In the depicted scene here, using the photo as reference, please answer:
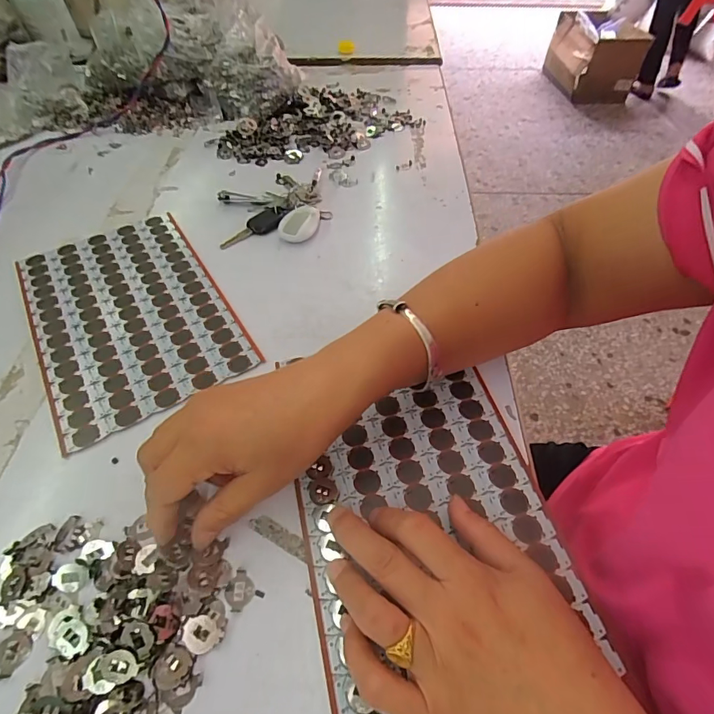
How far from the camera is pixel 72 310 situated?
0.399m

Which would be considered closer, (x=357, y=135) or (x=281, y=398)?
(x=281, y=398)

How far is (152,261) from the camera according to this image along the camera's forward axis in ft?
1.458

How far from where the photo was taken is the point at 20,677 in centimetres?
23.2

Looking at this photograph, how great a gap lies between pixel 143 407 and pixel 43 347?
0.391 feet

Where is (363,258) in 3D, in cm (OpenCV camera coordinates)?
(0.7, -10.0, 44.5)

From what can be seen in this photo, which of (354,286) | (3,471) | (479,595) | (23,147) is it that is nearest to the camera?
(479,595)

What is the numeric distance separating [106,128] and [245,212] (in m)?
0.309

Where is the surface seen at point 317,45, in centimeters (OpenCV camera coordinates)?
(-11.0, -87.1, 122.7)

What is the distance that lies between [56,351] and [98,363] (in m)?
0.042

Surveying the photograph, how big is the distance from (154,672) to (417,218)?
1.460 ft

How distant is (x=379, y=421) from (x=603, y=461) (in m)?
0.207

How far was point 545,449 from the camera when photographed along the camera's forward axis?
0.526 m

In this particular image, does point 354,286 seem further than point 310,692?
Yes

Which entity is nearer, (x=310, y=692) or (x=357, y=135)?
(x=310, y=692)

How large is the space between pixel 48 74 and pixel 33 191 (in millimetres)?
260

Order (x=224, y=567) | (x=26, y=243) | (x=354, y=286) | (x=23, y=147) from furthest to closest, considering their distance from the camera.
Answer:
(x=23, y=147), (x=26, y=243), (x=354, y=286), (x=224, y=567)

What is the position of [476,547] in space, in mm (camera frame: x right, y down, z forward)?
(70, 111, 256)

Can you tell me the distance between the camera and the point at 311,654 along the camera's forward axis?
24.1cm

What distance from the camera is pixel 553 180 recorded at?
1.896m

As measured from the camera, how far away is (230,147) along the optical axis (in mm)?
582

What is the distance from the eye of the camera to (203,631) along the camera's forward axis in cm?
24.3

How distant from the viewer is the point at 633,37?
7.028ft
